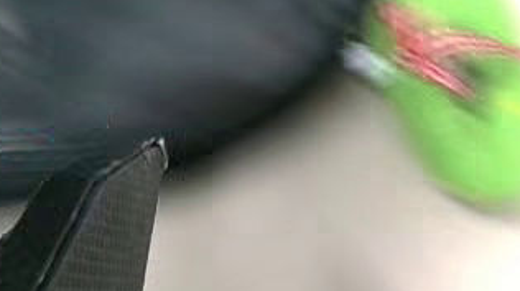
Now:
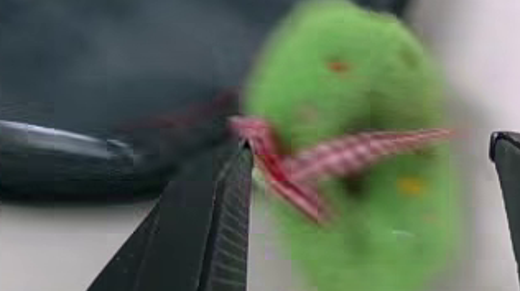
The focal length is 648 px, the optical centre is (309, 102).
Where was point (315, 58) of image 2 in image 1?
moved
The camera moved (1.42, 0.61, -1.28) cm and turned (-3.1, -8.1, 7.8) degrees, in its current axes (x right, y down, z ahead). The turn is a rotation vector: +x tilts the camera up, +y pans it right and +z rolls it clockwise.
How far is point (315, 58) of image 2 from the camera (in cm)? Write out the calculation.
Match in image 1: it moved, so can't triangulate
Estimated depth ≈ 16.0 cm
